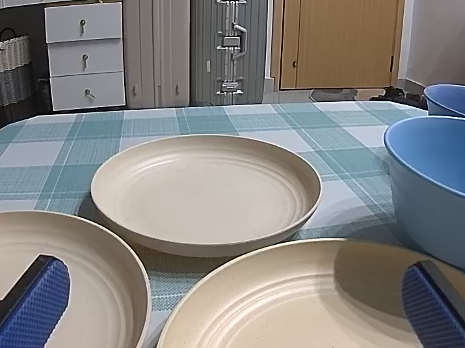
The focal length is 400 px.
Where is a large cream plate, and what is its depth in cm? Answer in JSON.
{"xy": [181, 195], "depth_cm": 40.9}
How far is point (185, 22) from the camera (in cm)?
204.6
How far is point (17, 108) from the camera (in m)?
2.016
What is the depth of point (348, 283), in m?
0.277
